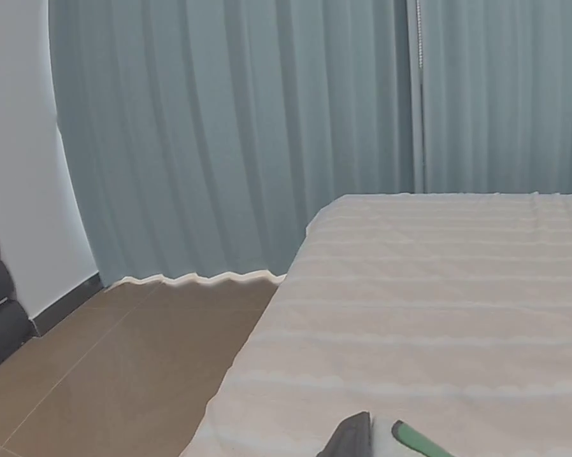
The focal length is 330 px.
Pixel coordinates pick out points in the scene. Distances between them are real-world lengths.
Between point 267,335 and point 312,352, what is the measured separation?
75 mm

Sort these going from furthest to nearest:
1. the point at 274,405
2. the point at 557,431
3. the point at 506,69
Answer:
the point at 506,69 > the point at 274,405 > the point at 557,431

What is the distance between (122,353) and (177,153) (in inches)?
32.92

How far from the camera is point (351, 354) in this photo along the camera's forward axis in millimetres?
344

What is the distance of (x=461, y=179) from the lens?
45.49 inches

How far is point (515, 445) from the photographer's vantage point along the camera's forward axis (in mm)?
182

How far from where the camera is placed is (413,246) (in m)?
0.596

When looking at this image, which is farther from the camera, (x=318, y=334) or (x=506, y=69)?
(x=506, y=69)

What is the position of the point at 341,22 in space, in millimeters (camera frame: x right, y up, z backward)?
(167, 760, -1098)

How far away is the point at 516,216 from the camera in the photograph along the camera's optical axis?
0.664 meters

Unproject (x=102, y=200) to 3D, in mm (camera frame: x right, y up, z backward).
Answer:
(-918, 145, -1604)

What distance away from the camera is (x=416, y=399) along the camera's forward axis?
26.1cm

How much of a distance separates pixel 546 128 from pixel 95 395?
1.876 meters

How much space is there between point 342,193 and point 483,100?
0.663 m

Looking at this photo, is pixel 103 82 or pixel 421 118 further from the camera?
pixel 103 82

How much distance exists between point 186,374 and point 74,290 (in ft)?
3.165

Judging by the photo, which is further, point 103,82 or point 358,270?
point 103,82

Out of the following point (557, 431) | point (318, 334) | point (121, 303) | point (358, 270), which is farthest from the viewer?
point (121, 303)

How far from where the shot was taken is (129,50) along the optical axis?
1.326 metres

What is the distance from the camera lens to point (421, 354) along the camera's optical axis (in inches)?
12.47

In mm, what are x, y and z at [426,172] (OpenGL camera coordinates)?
(520, 218, -1160)

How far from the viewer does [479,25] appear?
3.134 ft

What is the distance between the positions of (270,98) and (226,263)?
78.0cm
